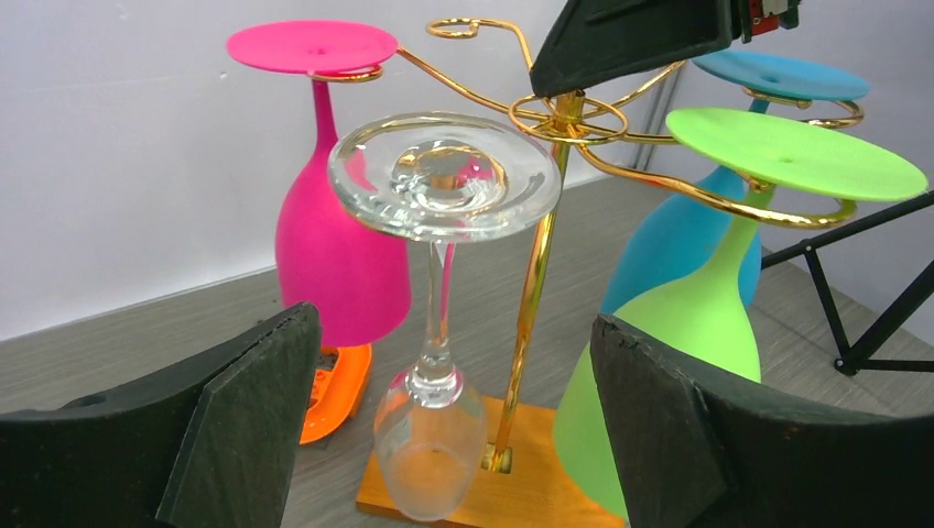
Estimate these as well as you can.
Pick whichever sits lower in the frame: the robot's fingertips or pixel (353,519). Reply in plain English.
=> In the frame, pixel (353,519) appears lower than the robot's fingertips.
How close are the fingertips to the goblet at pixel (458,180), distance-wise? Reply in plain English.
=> From the fingertips, the distance to the goblet at pixel (458,180) comes to 0.044 m.
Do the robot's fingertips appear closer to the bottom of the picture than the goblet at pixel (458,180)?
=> Yes.
